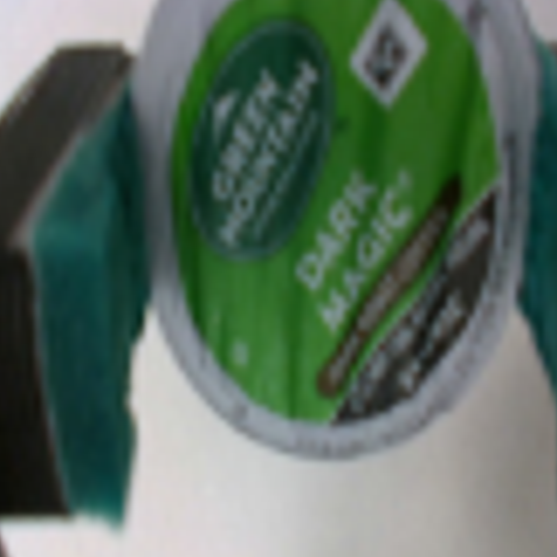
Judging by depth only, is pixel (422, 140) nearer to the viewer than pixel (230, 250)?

Yes

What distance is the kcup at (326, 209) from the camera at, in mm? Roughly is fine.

105 millimeters

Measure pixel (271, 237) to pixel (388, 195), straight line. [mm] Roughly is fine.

27 millimeters

